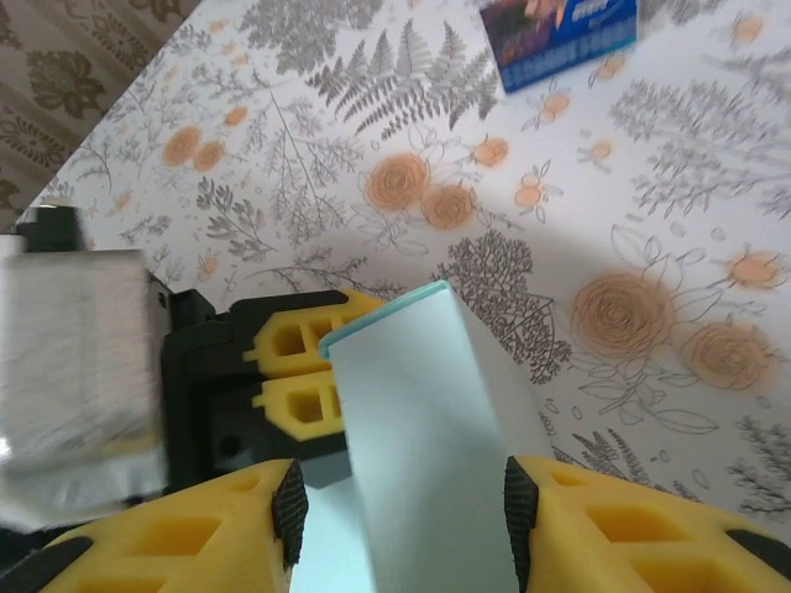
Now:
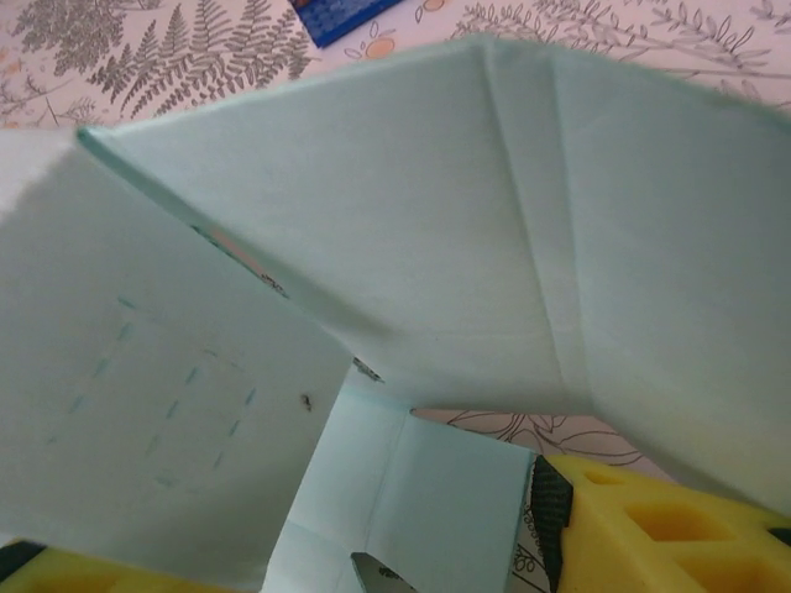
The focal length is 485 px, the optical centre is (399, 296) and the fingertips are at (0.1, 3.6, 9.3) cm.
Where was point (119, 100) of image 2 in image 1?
[333, 105]
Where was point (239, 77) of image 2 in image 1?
[436, 104]
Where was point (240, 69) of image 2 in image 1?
[437, 97]
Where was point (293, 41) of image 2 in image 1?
[483, 81]
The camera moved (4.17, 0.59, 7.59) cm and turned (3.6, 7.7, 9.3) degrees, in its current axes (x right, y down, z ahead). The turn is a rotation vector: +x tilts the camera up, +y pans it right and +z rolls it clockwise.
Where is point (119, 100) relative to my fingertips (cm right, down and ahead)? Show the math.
Match in image 1: (333, 105)
Lens distortion: small
Corrected for the turn = (333, 105) rotated by (-3.6, -7.7, -9.3) degrees = (239, 152)
Parallax in x = 239 - 119 = 120 px
Pixels from centre = 239 - 399 = -160 px
Depth = (focal length × move right - pixels from centre × move ahead) / parallax = (485 × 4.17 - (-160) × 7.59) / 120 = (2022.45 - (-1214.4)) / 120 = 3236.85 / 120 = 27.0 cm
Right of the camera ≈ -15.9 cm
Down from the camera ≈ -11.0 cm
From the fingertips = (right, down, depth) - fingertips = (-15.9, -11.0, 27.0) - (0.1, 3.6, 9.3) = (-16.0, -14.6, 17.7) cm
If I closed now, would that point be between the fingertips? no
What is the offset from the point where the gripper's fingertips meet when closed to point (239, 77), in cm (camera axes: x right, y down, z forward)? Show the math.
Match in image 1: (436, 104)
Lens distortion: small
Corrected for the turn = (436, 104) rotated by (-3.6, -7.7, -9.3) degrees = (342, 140)
Parallax in x = 342 - 239 = 103 px
Pixels from centre = 342 - 399 = -57 px
Depth = (focal length × move right - pixels from centre × move ahead) / parallax = (485 × 4.17 - (-57) × 7.59) / 103 = (2022.45 - (-432.63)) / 103 = 2455.08 / 103 = 23.8 cm
Right of the camera ≈ -7.9 cm
Down from the camera ≈ -10.9 cm
From the fingertips = (right, down, depth) - fingertips = (-7.9, -10.9, 23.8) - (0.1, 3.6, 9.3) = (-8.0, -14.5, 14.5) cm
If I closed now, would that point be between the fingertips? no
